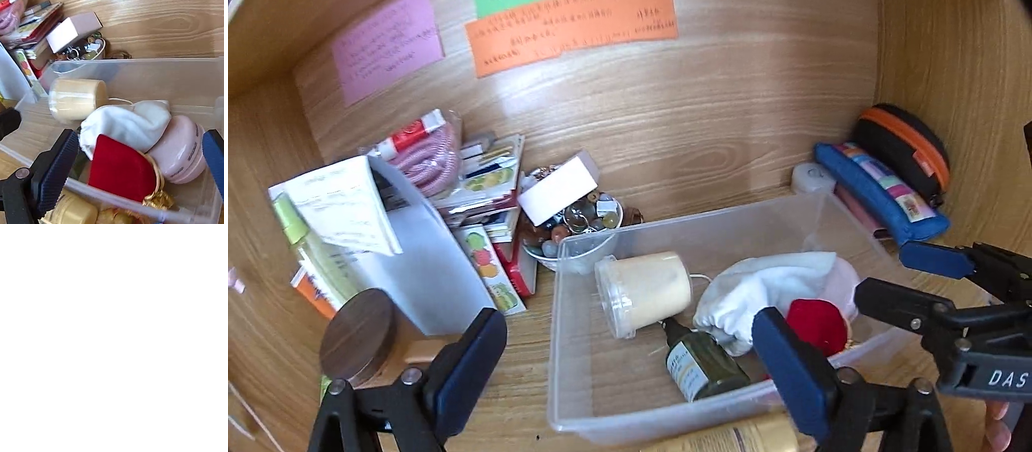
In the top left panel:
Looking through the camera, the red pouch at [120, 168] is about 6.4 inches away.
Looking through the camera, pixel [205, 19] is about 10.4 inches away.
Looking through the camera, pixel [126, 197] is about 6.3 inches away.
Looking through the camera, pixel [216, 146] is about 3.5 inches away.
